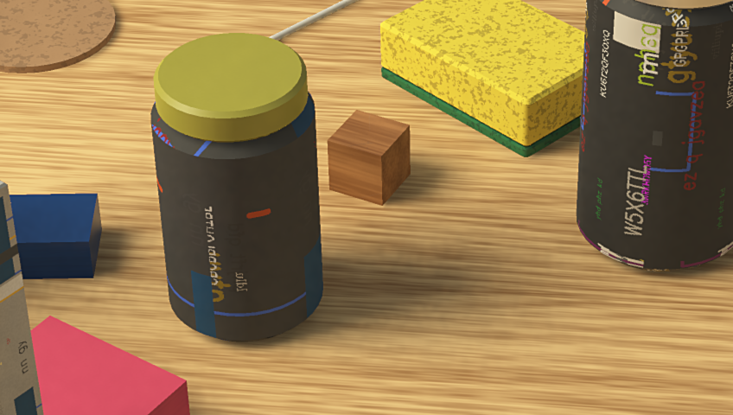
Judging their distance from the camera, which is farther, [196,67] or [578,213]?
[578,213]

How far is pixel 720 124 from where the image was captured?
884 mm

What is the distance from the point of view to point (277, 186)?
85.1 centimetres

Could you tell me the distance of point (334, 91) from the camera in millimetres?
1058

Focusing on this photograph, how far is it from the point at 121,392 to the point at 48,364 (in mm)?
36

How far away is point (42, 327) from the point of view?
864mm

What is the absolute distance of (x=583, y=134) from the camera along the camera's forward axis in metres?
0.919

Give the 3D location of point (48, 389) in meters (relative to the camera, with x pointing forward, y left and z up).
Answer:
(0.833, 0.127, -0.073)

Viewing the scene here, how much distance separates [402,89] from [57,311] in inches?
9.14

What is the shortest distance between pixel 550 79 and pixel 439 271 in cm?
12.3

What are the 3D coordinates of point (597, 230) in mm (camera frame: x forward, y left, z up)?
(932, -104, -10)

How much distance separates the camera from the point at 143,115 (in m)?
1.044

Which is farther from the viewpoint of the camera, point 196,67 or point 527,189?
point 527,189

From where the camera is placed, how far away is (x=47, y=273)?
0.938m

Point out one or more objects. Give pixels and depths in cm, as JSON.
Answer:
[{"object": "sponge", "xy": [490, 67], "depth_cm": 101.0}, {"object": "jar", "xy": [238, 186], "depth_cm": 84.5}]

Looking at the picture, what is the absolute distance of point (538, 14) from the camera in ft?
3.442

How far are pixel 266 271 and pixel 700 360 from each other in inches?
7.43
